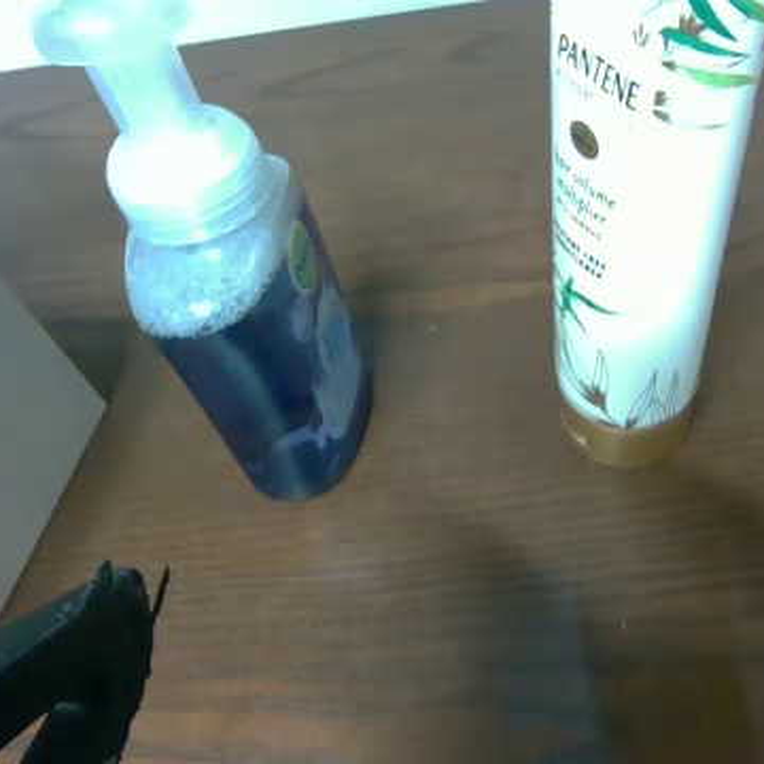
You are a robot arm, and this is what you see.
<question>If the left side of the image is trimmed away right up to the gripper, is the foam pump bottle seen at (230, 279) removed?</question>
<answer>yes</answer>
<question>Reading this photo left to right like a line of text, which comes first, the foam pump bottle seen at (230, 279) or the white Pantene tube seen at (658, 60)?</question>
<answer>the foam pump bottle</answer>
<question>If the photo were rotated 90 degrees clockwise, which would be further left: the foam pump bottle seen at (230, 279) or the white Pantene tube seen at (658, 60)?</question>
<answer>the foam pump bottle</answer>
